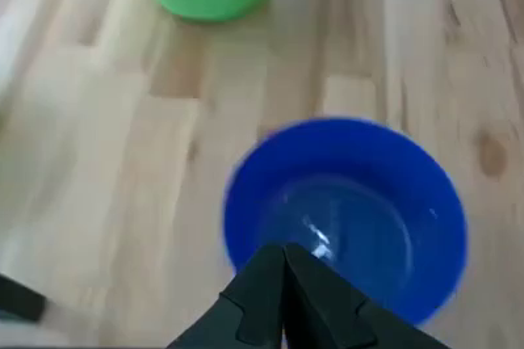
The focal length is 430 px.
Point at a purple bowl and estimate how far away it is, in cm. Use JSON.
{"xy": [343, 226], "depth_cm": 26.0}
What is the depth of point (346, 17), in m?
0.343
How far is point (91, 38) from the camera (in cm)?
34.4
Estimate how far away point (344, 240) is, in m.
0.256
